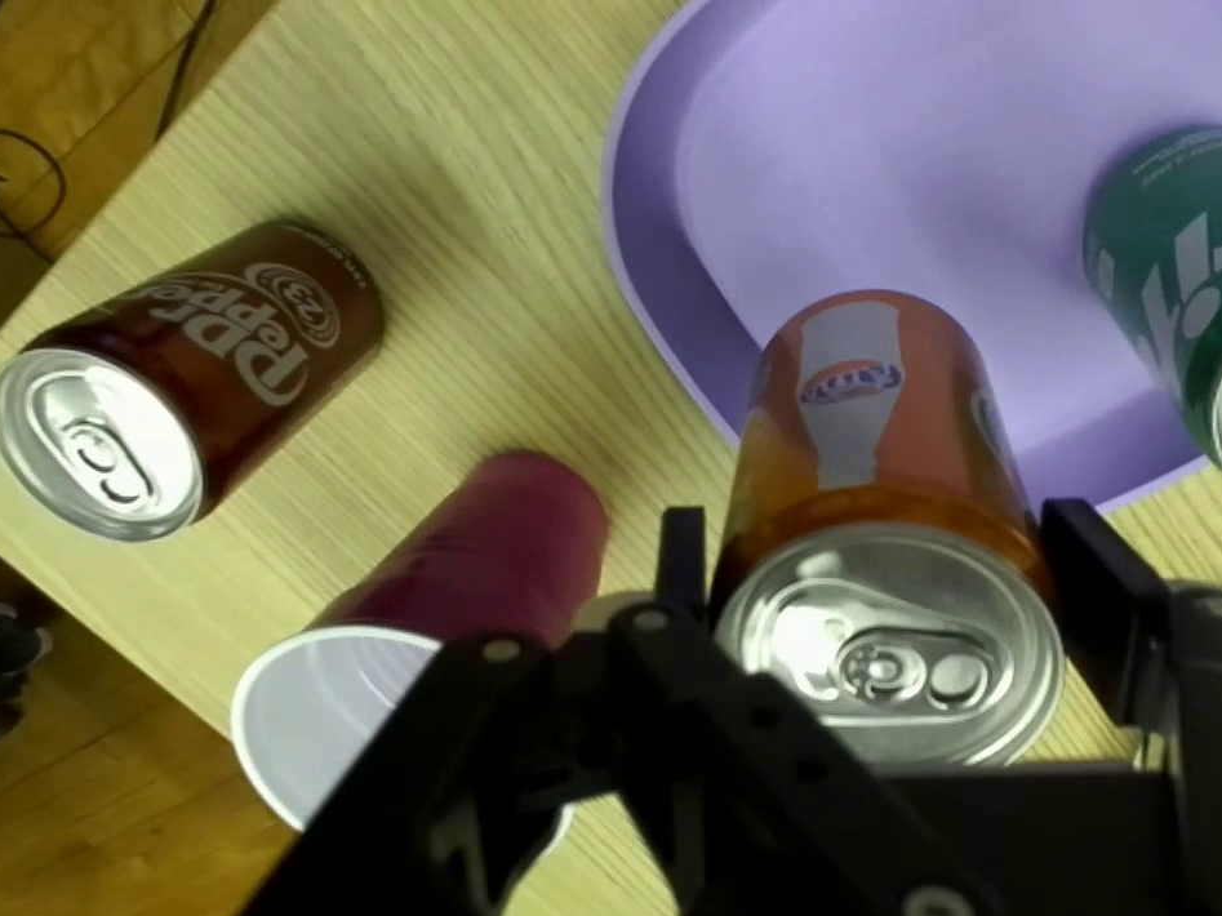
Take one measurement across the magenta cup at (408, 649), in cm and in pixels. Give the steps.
True size ~ 13.5 cm
Opposite edges: (254, 784), (592, 490)
Size in pixels = sqrt((592 - 254)**2 + (784 - 490)**2) = 448 px
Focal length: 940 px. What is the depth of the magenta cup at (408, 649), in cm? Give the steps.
Depth = focal length * true size / size in pixels = 940 * 13.5 / 448 = 28.3 cm
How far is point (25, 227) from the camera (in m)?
1.15
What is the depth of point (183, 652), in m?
0.41
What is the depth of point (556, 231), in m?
0.29
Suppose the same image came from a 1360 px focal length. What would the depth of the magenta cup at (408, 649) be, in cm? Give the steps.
Depth = focal length * true size / size in pixels = 1360 * 13.5 / 448 = 41.0 cm
